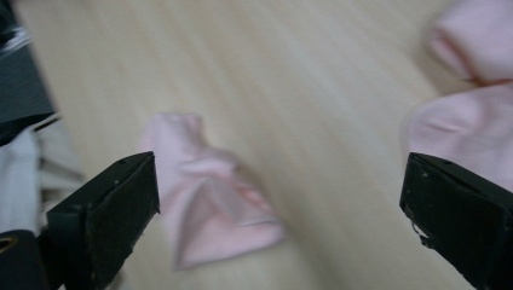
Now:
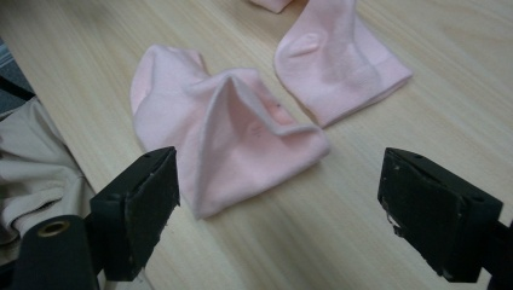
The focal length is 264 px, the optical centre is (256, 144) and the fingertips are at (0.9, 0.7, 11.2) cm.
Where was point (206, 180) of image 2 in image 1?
[183, 245]
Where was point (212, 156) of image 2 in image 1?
[188, 231]
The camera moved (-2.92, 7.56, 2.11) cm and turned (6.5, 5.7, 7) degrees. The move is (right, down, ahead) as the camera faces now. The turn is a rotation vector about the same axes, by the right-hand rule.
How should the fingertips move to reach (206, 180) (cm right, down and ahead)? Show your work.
Same point in image 1: (183, 245)
Lens distortion: small
With the camera's turn undone = (183, 245) rotated by (-6.5, -5.7, -7) degrees = (165, 296)
Shift in y = 296 - 180 = 116 px
Pixels from centre = 296 - 144 = 152 px
Depth = (focal length × move down - pixels from centre × move ahead) / shift = (264 × 7.56 - 152 × 2.11) / 116 = (1995.84 - 320.72) / 116 = 1675.12 / 116 = 14.4 cm
Right of the camera = (x - centre x) × depth / focal length = (206 - 256) × 14.4 / 264 = -2.7 cm
Down from the camera = (y - centre y) × depth / focal length = (180 - 144) × 14.4 / 264 = 2.0 cm
Offset = (right, down, depth) - fingertips = (-2.7, 2.0, 14.4) - (0.9, 0.7, 11.2) = (-3.6, 1.3, 3.2) cm
Between the fingers? no
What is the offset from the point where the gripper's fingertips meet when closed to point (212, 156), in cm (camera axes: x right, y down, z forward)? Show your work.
Same point in image 1: (188, 231)
Lens distortion: small
With the camera's turn undone = (188, 231) rotated by (-6.5, -5.7, -7) degrees = (169, 279)
Shift in y = 279 - 156 = 123 px
Pixels from centre = 279 - 144 = 135 px
Depth = (focal length × move down - pixels from centre × move ahead) / shift = (264 × 7.56 - 135 × 2.11) / 123 = (1995.84 - 284.85) / 123 = 1710.99 / 123 = 13.9 cm
Right of the camera = (x - centre x) × depth / focal length = (212 - 256) × 13.9 / 264 = -2.3 cm
Down from the camera = (y - centre y) × depth / focal length = (156 - 144) × 13.9 / 264 = 0.6 cm
Offset = (right, down, depth) - fingertips = (-2.3, 0.6, 13.9) - (0.9, 0.7, 11.2) = (-3.2, -0.1, 2.7) cm
Between the fingers? no
